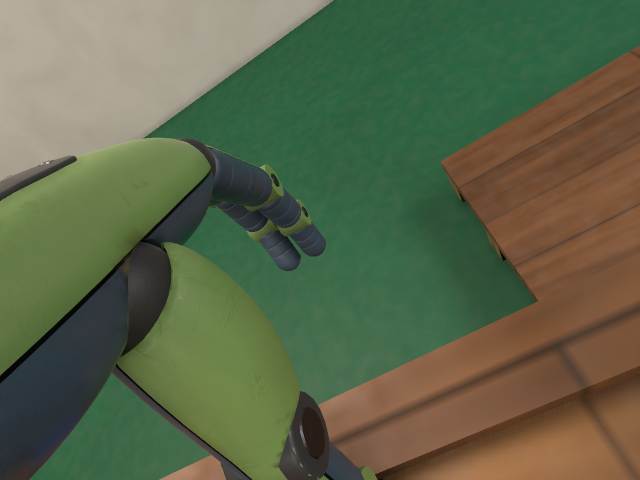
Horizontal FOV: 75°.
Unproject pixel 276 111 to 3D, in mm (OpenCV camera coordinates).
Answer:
(-215, -636, 2076)

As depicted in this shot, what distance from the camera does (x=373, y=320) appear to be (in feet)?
4.156

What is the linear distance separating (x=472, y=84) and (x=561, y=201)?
0.718 meters

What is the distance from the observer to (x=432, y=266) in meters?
1.259

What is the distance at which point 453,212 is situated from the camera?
4.313ft

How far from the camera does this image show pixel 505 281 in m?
1.133

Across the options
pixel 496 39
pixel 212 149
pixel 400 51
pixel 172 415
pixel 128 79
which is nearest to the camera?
pixel 172 415

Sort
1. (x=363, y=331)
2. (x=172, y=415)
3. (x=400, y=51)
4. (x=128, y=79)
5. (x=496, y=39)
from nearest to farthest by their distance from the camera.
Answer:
(x=172, y=415) < (x=363, y=331) < (x=496, y=39) < (x=400, y=51) < (x=128, y=79)

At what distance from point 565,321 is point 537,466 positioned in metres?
0.062

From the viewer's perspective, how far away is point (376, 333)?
1.242m

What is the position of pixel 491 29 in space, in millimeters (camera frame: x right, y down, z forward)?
(665, -816, 1627)

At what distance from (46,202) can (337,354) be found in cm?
125.6

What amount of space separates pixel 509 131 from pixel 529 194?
223 mm

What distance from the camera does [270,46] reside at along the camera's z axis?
2.437 m

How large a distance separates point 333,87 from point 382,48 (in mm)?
278

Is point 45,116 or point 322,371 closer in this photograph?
point 322,371

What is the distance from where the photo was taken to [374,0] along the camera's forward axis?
7.007ft

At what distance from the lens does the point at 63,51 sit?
218.9 centimetres

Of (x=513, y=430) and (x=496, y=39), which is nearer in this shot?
(x=513, y=430)

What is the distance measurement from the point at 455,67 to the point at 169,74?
63.95 inches

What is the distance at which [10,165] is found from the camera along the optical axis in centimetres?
257.6

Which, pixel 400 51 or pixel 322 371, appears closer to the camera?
pixel 322 371

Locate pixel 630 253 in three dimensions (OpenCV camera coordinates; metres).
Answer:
(0.649, 0.028, 0.876)
